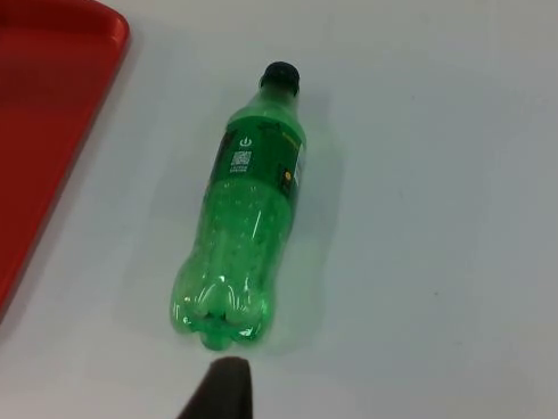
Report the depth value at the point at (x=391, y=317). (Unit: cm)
44.9 centimetres

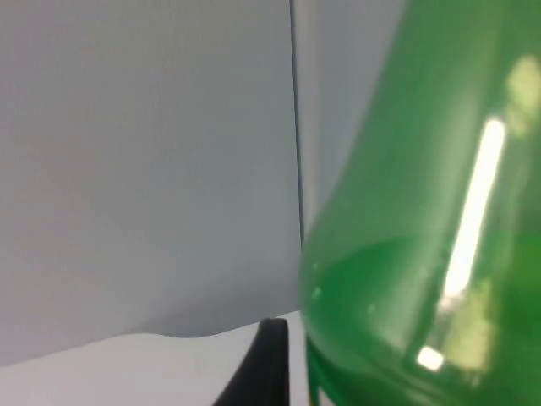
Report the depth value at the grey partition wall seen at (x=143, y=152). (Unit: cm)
30.0 centimetres

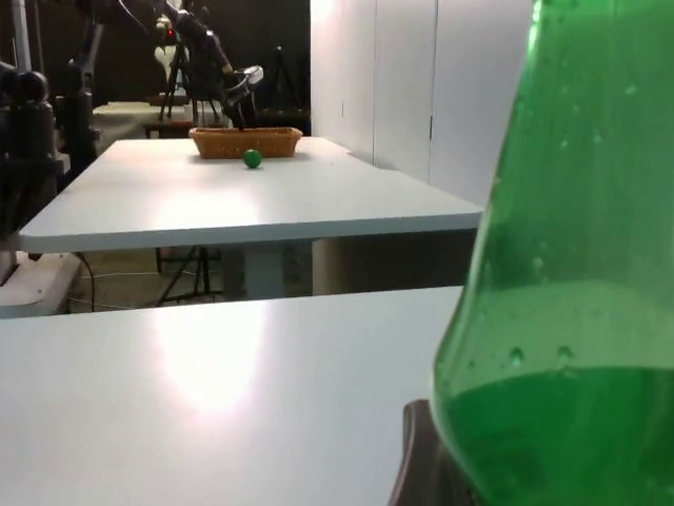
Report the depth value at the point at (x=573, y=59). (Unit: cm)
7.6 centimetres

